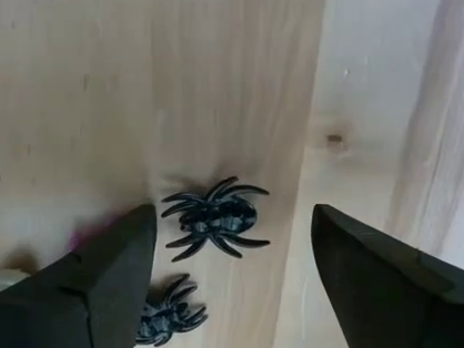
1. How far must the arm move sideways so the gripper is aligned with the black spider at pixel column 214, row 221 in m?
0.008 m left
